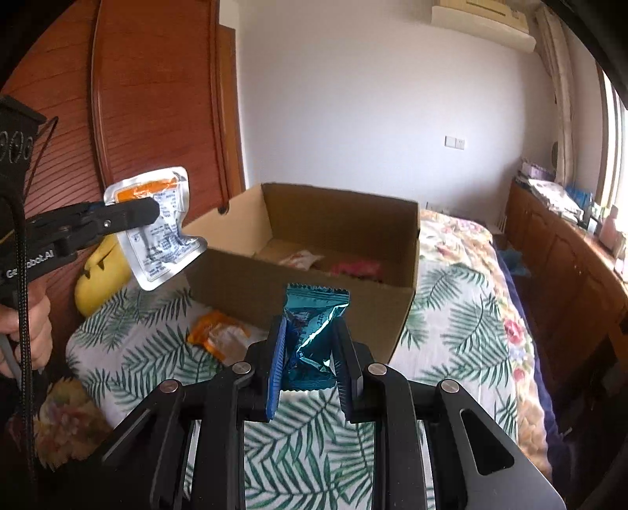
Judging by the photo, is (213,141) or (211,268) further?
(213,141)

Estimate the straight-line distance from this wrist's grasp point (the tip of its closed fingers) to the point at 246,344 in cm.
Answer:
16.8

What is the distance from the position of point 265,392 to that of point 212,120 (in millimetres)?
1370

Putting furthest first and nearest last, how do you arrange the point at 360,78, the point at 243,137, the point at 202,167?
the point at 243,137, the point at 360,78, the point at 202,167

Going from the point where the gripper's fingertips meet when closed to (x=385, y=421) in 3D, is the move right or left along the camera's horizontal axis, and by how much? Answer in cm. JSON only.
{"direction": "right", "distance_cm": 2.0}

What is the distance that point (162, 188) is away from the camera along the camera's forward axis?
14.6cm

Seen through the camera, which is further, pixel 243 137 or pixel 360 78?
pixel 243 137

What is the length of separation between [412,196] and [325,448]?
2071 millimetres

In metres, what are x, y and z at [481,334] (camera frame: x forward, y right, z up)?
(0.276, 0.255, -0.109)

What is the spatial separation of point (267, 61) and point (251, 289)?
2.29 meters

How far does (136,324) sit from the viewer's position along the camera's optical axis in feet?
1.02

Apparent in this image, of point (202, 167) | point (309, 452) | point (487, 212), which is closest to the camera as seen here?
point (309, 452)

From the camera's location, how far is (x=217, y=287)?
303 millimetres

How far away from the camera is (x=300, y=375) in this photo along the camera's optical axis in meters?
0.11

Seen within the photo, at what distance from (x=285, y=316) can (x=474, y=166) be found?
2.14 meters

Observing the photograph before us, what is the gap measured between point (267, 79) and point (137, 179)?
226.3 centimetres

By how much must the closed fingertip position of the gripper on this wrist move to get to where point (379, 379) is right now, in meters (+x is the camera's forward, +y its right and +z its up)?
(-0.058, 0.023, -0.003)

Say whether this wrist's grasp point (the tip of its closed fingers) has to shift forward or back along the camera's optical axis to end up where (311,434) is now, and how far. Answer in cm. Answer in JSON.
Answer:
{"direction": "forward", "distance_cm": 6.6}

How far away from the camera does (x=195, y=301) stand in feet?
1.18

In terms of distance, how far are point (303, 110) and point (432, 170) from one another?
120.6cm

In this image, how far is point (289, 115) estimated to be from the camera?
1.88 metres

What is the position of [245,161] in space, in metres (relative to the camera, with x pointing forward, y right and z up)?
(2.280, -0.633, 1.009)

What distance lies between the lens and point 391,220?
1.292ft

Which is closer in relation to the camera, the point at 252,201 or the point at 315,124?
the point at 252,201

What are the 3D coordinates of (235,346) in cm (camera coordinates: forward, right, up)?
(26.8, -8.7, -10.4)

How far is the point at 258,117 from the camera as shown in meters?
1.97

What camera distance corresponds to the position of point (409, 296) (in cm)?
19.2
